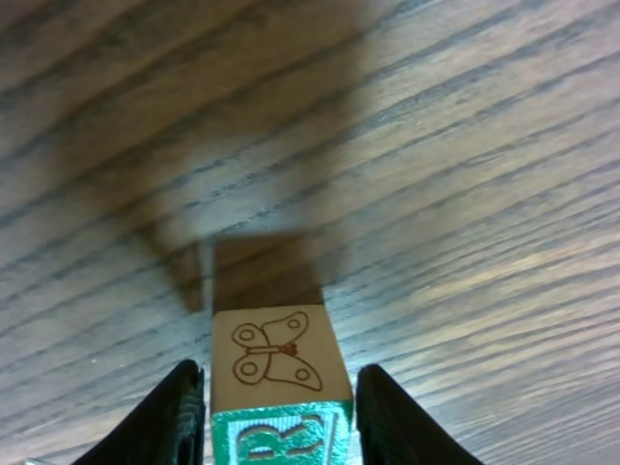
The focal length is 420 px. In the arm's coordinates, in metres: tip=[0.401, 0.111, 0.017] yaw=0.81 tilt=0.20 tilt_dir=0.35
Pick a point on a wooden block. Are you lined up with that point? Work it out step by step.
Wooden block: pixel (282, 389)
Where the gripper would land: (290, 384)
Error right in the picture: about -0.002 m
Error up in the picture: about 0.002 m
Picture right, in the arm's axes = (cos(yaw), sin(yaw)) = (cos(0.81), sin(0.81)) = (0.689, 0.724)
Picture up, in the arm's axes = (-sin(yaw), cos(yaw)) = (-0.724, 0.689)
Move = error right * picture right + error up * picture up = -0.002 * (0.689, 0.724) + 0.002 * (-0.724, 0.689) = (-0.003, 0.000) m
Target = tip + move = (0.401, 0.111) + (-0.003, 0.000) = (0.398, 0.111) m
Distance to move = sqrt((-0.003)^2 + 0.000^2) = 0.003 m
Lined up (within 0.02 m)? 0.003 < 0.02, so yes
